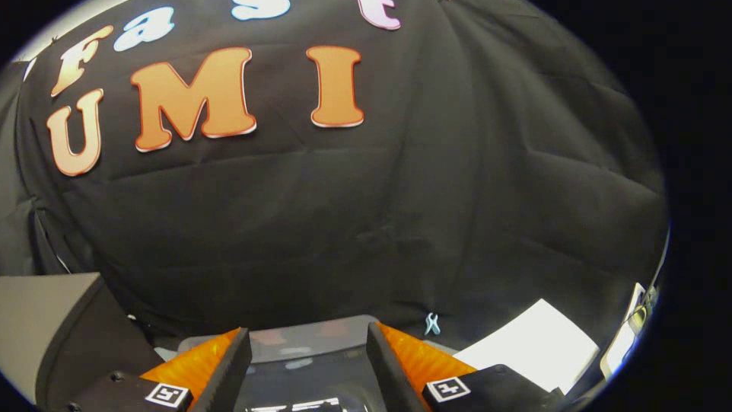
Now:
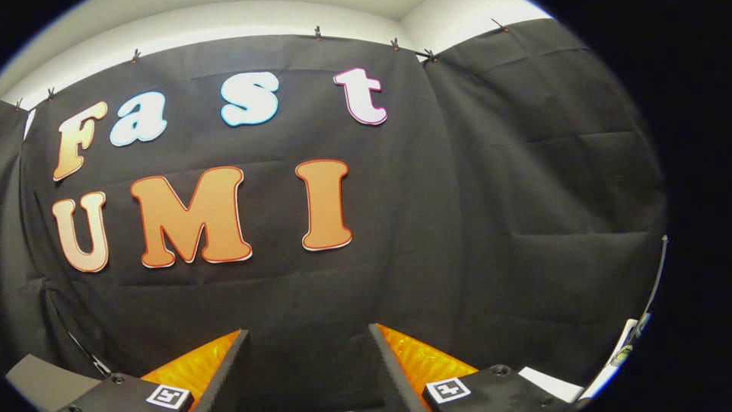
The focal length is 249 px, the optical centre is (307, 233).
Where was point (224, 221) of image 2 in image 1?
[228, 94]
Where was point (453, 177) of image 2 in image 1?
[467, 85]
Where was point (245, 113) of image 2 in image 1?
[256, 11]
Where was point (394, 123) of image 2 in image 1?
[407, 34]
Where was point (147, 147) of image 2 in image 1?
[152, 45]
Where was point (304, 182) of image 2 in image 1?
[315, 63]
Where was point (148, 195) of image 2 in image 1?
[149, 79]
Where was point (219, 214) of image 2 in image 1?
[223, 88]
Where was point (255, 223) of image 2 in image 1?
[261, 97]
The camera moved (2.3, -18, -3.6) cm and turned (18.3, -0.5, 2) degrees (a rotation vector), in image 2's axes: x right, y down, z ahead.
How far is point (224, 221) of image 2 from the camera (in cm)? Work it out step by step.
In image 1: (228, 94)
Lens distortion: too large to triangulate
Estimated depth: about 72.9 cm
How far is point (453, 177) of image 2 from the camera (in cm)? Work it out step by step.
In image 1: (467, 85)
Lens distortion: too large to triangulate
Estimated depth: about 81.3 cm
